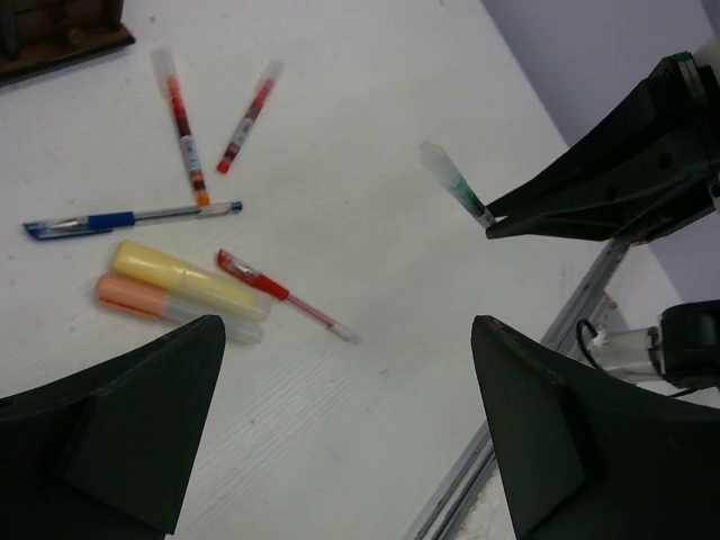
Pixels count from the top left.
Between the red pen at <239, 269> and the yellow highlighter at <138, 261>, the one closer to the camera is the yellow highlighter.
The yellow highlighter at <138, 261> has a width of 2.3 centimeters.
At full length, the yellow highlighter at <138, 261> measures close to 11.6 centimeters.
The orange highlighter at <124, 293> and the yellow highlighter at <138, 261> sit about 2.4 centimeters from each other.
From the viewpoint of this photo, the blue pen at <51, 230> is 28.8 centimeters away.
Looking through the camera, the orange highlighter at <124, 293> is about 29.1 centimeters away.
